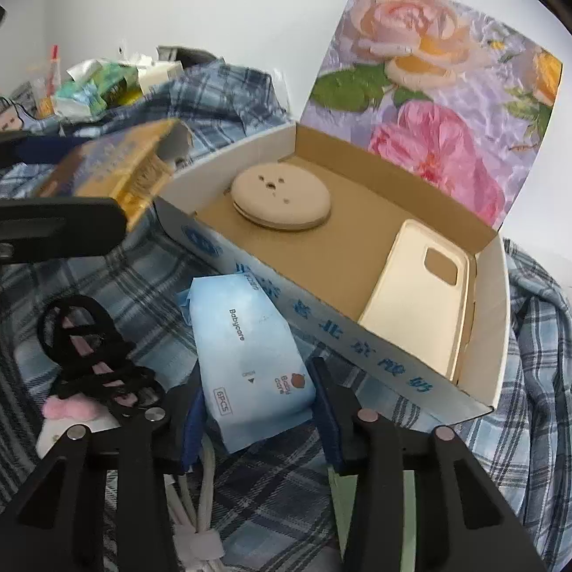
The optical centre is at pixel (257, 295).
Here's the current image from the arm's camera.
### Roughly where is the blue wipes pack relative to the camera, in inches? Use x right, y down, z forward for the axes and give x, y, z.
(0.0, 1.3, 3.8)

